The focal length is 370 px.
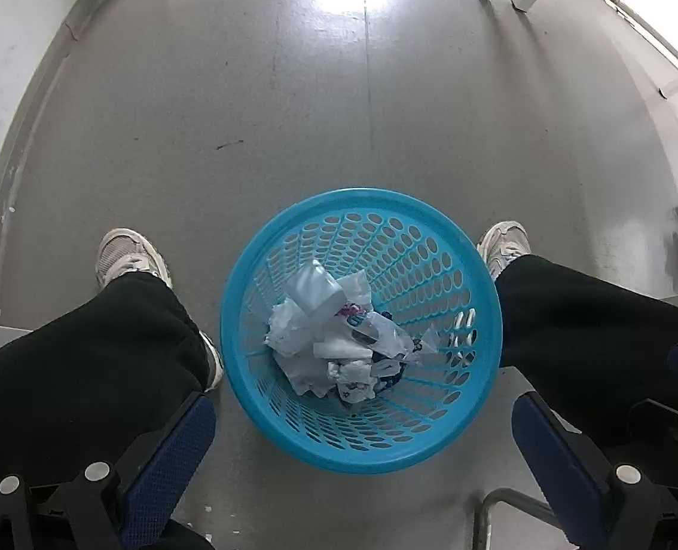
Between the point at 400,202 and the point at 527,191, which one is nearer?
the point at 400,202

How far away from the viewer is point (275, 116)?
614mm

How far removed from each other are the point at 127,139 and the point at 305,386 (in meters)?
0.522

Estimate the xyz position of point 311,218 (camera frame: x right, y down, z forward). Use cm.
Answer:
(-2.6, -5.2, 33.7)

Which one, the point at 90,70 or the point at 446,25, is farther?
the point at 446,25

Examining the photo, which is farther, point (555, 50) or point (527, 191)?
point (555, 50)

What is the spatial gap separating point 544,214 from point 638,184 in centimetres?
53.6

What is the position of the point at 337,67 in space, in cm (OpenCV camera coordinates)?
(-0.9, -42.6, 66.8)

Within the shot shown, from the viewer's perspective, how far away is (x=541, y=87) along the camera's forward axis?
810mm

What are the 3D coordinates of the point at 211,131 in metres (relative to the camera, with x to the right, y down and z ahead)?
(-0.225, -0.253, 0.583)

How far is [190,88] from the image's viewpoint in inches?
23.36

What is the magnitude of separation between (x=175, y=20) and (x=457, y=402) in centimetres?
90.5

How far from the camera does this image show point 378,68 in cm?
68.9

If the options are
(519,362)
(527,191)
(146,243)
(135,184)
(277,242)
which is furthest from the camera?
(527,191)

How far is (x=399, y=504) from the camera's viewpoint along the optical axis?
0.505 m

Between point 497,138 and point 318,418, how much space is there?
675mm

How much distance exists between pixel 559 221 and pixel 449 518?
65.4 centimetres

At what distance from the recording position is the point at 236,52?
63.0cm

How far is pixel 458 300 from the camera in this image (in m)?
0.387

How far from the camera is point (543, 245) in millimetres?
680

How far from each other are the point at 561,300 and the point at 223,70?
689 millimetres

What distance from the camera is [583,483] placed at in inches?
2.40

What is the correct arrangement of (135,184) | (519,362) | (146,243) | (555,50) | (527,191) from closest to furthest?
(519,362) < (146,243) < (135,184) < (527,191) < (555,50)
